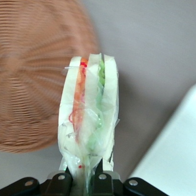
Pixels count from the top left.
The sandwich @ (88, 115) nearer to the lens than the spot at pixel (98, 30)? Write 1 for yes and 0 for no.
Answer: 1
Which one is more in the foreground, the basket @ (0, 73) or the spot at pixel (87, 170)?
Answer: the spot at pixel (87, 170)
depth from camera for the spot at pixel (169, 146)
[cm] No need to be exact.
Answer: 32 cm
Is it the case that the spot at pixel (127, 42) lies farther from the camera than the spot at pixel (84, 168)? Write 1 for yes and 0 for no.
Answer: 1
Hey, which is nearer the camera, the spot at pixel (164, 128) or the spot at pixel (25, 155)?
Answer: the spot at pixel (164, 128)
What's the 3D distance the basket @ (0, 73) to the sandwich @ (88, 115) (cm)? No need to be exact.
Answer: 26 cm
